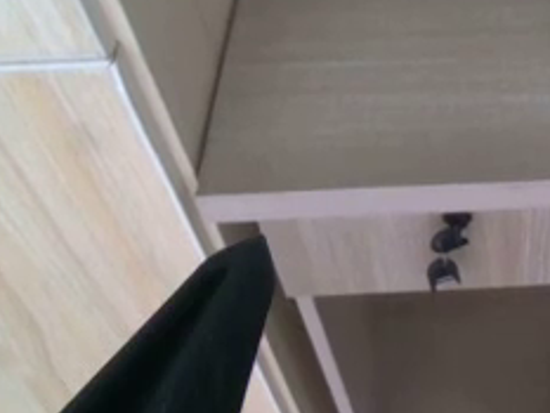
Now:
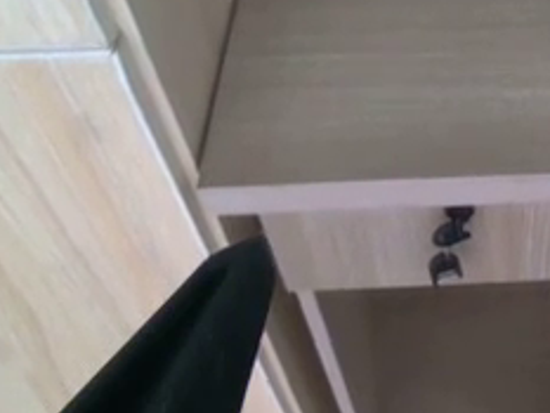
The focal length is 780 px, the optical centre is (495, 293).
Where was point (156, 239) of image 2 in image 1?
[155, 246]
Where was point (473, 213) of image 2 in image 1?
[470, 219]
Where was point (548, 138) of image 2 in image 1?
[545, 144]
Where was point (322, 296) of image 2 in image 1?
[320, 301]
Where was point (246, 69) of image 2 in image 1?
[244, 76]
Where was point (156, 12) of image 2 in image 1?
[154, 22]
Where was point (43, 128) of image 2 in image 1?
[42, 138]
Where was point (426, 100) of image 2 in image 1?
[423, 107]
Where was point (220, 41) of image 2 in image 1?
[218, 48]
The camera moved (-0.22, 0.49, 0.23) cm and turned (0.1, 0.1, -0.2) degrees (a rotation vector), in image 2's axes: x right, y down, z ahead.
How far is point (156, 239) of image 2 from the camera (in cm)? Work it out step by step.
Same point in image 1: (155, 246)
Lens distortion: small
Corrected for the turn = (155, 246) rotated by (-0.1, -0.1, 0.2) degrees = (154, 246)
Shift in y = 246 − 239 = 7 px, too small to triangulate
Depth by eye ≈ 53.8 cm
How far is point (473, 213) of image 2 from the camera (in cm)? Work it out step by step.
Same point in image 1: (470, 219)
Lens distortion: small
Corrected for the turn = (470, 219) rotated by (-0.1, -0.1, 0.2) degrees = (469, 220)
Shift in y = 220 − 213 = 7 px, too small to triangulate
Depth by eye ≈ 54.6 cm
